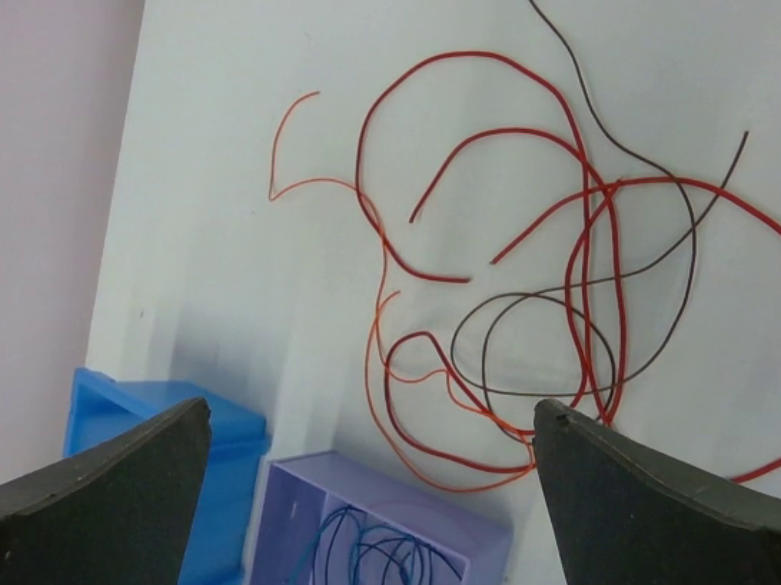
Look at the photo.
Left or right of the claw is the purple plastic bin @ 321,472?
Answer:
left
Robot self-check: advance 15 centimetres in gripper direction; still short of the purple plastic bin @ 321,472? (yes/no)
Answer:
no
